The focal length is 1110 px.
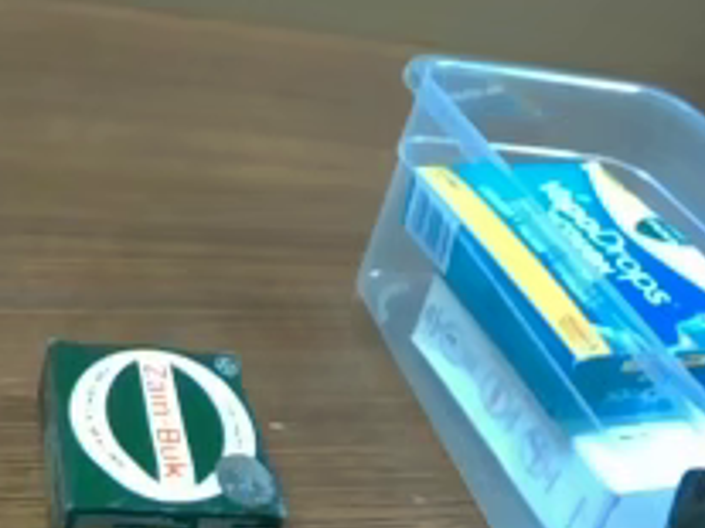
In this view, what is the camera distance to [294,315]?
0.44 m

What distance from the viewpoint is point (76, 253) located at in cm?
42.0

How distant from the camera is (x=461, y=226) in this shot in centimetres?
39.1

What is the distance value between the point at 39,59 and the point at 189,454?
0.946 ft

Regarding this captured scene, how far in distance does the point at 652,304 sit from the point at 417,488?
9.5cm

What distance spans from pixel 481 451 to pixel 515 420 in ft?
0.07

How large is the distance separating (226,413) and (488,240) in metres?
0.11

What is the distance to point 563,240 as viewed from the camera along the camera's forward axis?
1.275 ft

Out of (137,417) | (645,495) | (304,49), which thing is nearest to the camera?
(137,417)

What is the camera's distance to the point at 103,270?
0.42 metres

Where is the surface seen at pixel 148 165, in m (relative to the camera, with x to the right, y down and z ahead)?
(-0.092, -0.044, 0.489)

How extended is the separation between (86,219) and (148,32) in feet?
0.66

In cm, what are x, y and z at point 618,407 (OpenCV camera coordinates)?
(7.7, 4.2, 36.0)

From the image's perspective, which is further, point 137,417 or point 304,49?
point 304,49

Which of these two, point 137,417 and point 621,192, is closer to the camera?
point 137,417

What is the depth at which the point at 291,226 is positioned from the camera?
49.0cm

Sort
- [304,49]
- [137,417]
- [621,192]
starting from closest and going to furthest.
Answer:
[137,417], [621,192], [304,49]

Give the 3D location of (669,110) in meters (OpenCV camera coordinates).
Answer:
(0.123, -0.062, 0.467)

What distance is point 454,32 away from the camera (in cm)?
71.5

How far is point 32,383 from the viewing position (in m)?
0.36

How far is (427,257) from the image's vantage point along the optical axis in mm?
415

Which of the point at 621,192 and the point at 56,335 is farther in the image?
the point at 621,192

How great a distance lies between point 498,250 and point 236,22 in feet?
1.07
